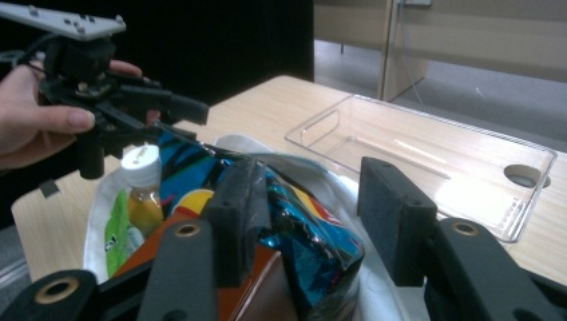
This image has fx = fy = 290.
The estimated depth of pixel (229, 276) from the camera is 7cm.
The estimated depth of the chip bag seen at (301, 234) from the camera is 12cm.
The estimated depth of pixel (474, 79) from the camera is 202cm.
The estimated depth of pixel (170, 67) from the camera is 132cm.
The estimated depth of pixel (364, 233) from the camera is 19cm.
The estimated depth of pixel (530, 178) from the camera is 38cm.
